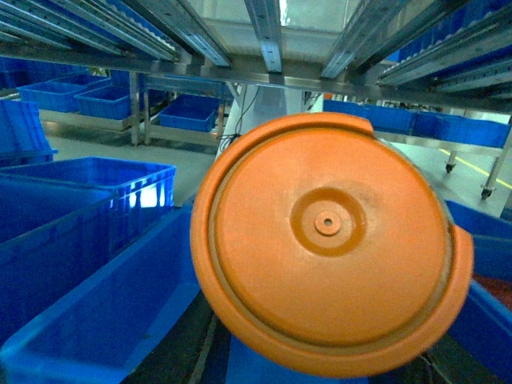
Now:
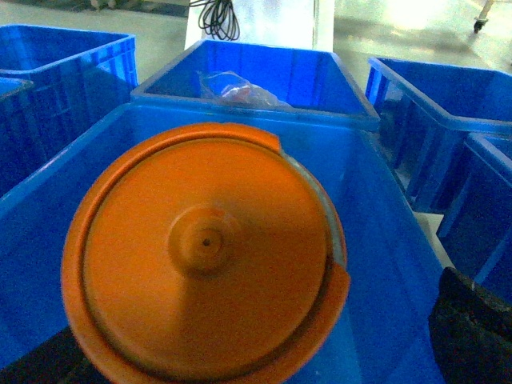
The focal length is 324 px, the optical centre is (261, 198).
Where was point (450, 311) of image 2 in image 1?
on the gripper
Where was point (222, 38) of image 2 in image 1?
hidden
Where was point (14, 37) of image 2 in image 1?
[88, 164]
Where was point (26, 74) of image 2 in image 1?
[110, 190]
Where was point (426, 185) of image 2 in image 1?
hidden
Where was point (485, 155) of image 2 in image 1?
hidden
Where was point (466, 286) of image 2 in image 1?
on the gripper
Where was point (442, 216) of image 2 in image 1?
hidden
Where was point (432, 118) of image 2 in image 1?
hidden
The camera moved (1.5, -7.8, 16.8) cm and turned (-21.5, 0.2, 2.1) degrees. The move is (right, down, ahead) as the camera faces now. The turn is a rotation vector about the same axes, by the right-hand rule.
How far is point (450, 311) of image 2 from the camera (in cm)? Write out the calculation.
Same point in image 1: it moves with the camera, so can't triangulate
Depth ≈ 8.9 cm
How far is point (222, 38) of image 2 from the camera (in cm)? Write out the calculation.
Same point in image 1: hidden, so can't triangulate
Depth ≈ 102.1 cm
